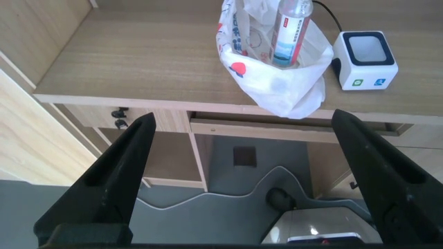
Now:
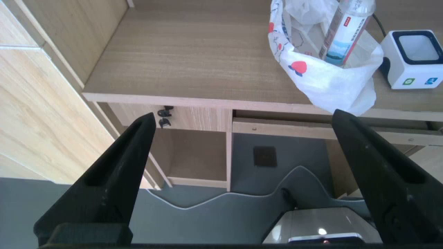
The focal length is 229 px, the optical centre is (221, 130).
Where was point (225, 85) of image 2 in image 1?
[177, 86]
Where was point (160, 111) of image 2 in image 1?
[114, 112]
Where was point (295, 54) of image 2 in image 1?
[233, 55]
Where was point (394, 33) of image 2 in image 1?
[344, 34]
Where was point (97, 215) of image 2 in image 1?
on the gripper
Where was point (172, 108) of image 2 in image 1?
[127, 109]
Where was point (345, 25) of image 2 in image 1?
[284, 26]
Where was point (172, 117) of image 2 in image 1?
[127, 119]
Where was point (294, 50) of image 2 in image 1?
[232, 52]
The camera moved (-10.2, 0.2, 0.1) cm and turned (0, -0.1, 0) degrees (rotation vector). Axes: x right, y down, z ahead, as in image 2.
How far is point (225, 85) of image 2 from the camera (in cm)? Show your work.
Match in image 1: (177, 86)
Lens distortion: small
Corrected for the turn = (177, 86) rotated by (0, 0.1, 0) degrees = (177, 86)
Parallax in x = 177 - 225 = -48 px
Pixels from centre = 177 - 221 = -44 px
Depth = (focal length * move right - pixels from centre * move ahead) / parallax = (229 * (-10.2) - (-44) * 0.1) / (-48) = (-2335.8 - (-4.4)) / (-48) = -2331.4 / (-48) = 48.6 cm
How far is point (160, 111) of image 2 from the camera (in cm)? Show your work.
Match in image 1: (114, 112)
Lens distortion: small
Corrected for the turn = (114, 112) rotated by (0, 0.1, 0) degrees = (114, 112)
Parallax in x = 114 - 160 = -46 px
Pixels from centre = 114 - 221 = -107 px
Depth = (focal length * move right - pixels from centre * move ahead) / parallax = (229 * (-10.2) - (-107) * 0.1) / (-46) = (-2335.8 - (-10.7)) / (-46) = -2325.1 / (-46) = 50.5 cm
